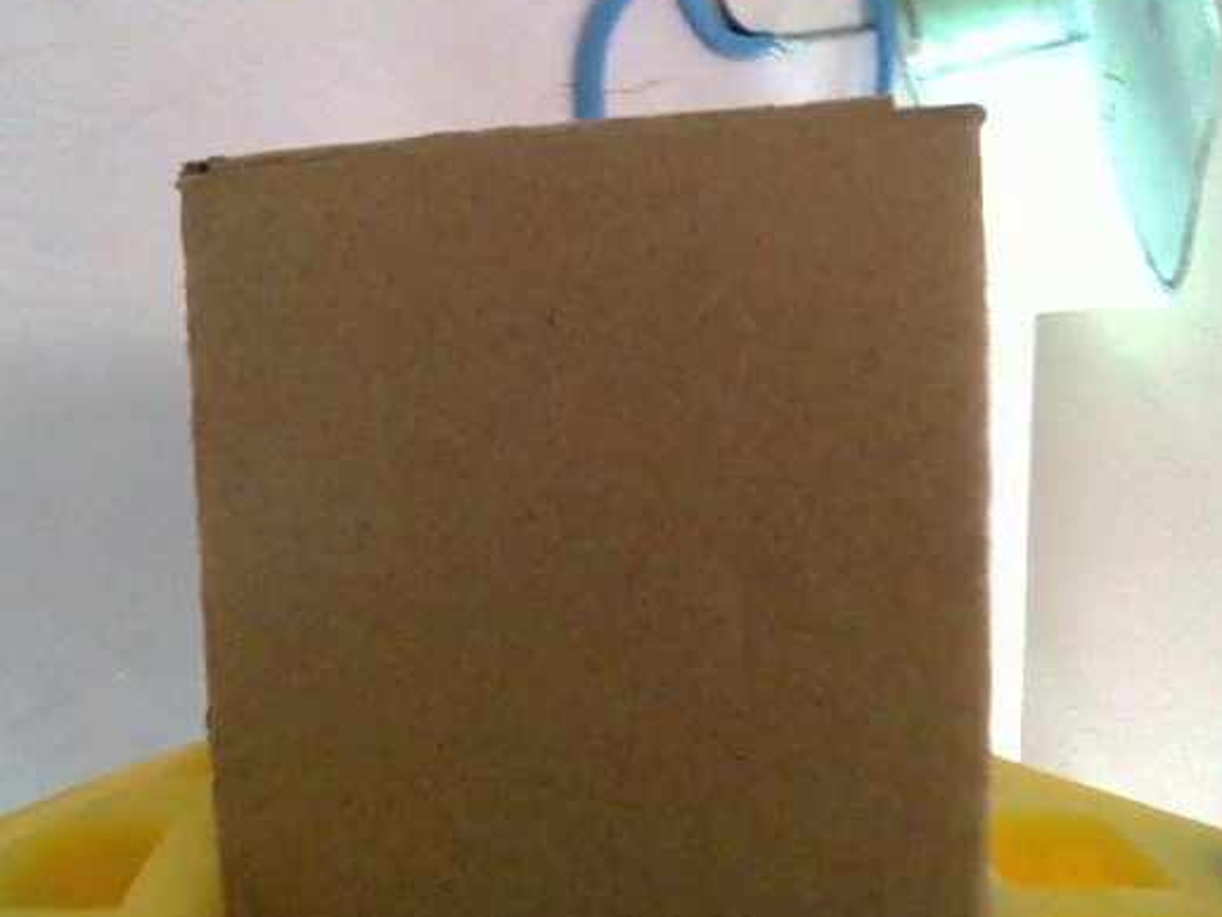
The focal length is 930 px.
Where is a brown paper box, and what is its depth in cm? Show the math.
Location: (590, 420)
Opposite edges: (204, 563), (986, 542)
Apparent size = √((986 − 204)² + (563 − 542)²) = 782 px
True size ≈ 4.7 cm
Depth = focal length × true size ÷ apparent size = 930 × 4.7 ÷ 782 = 5.6 cm
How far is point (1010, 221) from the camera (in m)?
0.53
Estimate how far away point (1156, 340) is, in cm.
64.6
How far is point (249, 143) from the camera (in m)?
0.23
